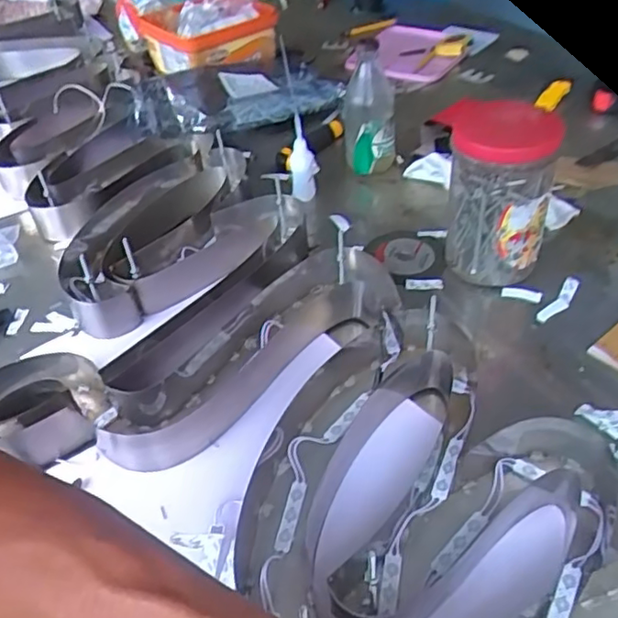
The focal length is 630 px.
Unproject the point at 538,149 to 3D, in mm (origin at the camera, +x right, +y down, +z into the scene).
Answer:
(210, -145, 575)

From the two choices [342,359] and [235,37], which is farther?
[235,37]

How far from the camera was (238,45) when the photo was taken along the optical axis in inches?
42.54

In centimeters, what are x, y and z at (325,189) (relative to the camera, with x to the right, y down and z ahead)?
(2.2, -16.5, 86.7)

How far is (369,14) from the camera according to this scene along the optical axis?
4.784 ft

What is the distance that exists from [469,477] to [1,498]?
354 millimetres

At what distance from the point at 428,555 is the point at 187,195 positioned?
0.533 metres

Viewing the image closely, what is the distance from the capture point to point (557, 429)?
515 millimetres

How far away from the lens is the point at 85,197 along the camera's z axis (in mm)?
889

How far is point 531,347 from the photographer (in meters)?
0.623

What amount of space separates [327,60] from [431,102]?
0.849 ft

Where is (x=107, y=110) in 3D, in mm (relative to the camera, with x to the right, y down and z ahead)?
(-333, -329, 1043)

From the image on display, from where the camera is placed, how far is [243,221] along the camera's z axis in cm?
78.2

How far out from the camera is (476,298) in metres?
0.670

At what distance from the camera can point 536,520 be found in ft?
1.560

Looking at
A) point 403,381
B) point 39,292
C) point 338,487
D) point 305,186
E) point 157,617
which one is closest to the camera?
point 157,617

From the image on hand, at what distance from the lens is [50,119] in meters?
1.052

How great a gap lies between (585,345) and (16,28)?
141.4 cm

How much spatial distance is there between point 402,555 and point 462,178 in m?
0.365

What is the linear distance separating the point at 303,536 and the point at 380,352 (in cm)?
19.9

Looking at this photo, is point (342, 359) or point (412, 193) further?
point (412, 193)

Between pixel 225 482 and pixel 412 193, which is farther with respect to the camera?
pixel 412 193

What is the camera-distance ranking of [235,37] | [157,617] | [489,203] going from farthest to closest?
1. [235,37]
2. [489,203]
3. [157,617]
